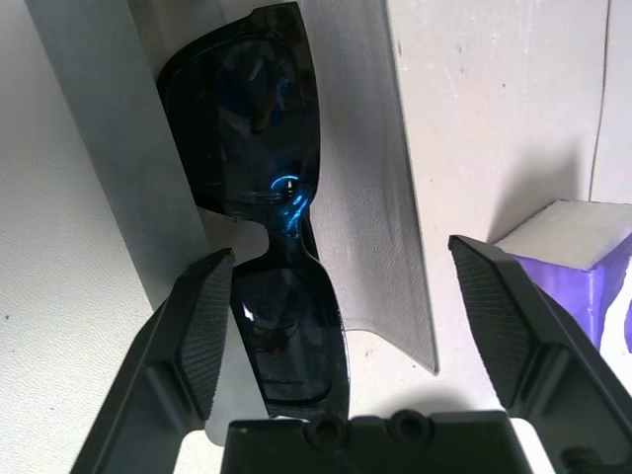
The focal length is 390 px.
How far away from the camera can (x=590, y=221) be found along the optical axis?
0.24 meters

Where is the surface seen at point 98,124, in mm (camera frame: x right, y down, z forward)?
(-56, -29, 102)

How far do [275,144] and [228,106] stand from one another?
0.73 inches

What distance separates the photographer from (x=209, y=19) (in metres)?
0.13

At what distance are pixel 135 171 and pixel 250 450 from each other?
0.08 m

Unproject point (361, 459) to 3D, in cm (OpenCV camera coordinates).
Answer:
(0.8, 3.5, 6.1)

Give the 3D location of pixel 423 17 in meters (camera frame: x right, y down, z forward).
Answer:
(0.055, -0.107, 0.188)

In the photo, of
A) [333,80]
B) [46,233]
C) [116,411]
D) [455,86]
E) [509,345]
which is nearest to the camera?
[116,411]

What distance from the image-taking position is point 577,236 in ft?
0.76

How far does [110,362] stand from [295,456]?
0.11 m

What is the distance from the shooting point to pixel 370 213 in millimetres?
172

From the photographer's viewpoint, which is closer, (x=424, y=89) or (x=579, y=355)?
(x=579, y=355)

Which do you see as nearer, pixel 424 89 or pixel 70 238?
pixel 70 238

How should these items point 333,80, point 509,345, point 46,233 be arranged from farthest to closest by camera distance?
point 333,80
point 46,233
point 509,345

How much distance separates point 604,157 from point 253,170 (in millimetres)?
332

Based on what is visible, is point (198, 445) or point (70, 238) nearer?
point (70, 238)

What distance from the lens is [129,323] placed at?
14.2 cm

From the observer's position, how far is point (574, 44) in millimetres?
264

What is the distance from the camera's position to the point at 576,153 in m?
0.30

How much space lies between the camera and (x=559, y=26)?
0.822 ft

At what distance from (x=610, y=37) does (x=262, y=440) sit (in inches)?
14.50

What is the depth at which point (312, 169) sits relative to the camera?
0.422ft

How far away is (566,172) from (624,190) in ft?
0.36
